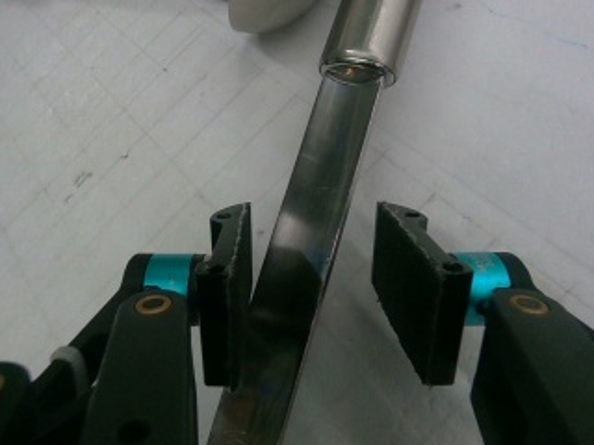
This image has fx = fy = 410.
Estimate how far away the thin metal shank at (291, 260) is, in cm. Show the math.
Physical size ≈ 1.4 cm
Endpoints: (267, 254), (330, 272)
Size in pixels = √((330 − 267)² + (272 − 254)²) = 66 px
Depth = focal length × physical size ÷ size in pixels = 410 × 1.4 ÷ 66 = 8.7 cm
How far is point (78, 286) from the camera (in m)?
0.143
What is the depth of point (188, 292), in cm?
7.5
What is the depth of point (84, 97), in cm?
17.9
